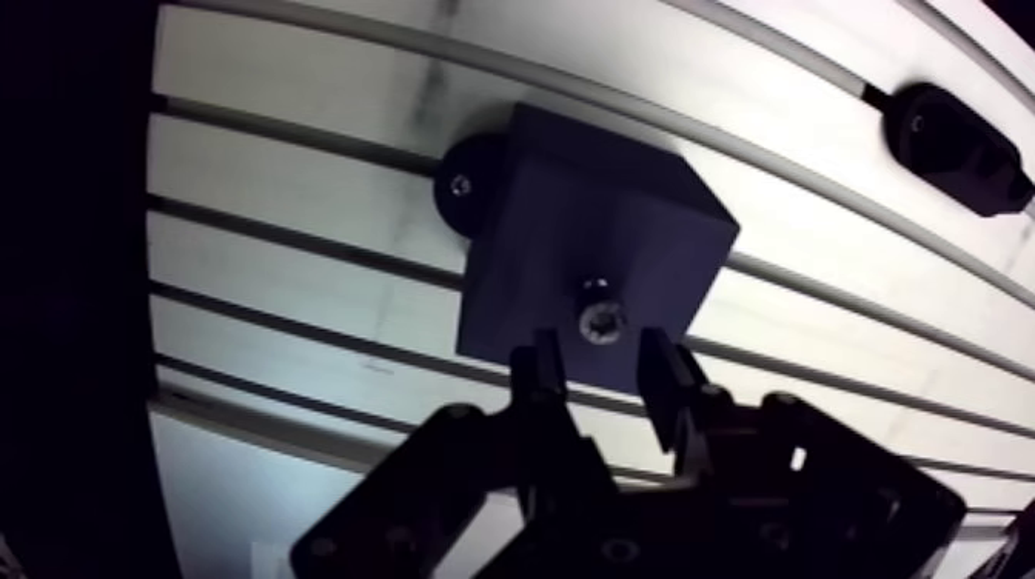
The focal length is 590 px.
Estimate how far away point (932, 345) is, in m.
0.290
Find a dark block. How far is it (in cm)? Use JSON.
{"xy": [606, 211], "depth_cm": 17.4}
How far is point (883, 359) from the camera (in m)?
0.295
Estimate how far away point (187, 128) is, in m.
0.228
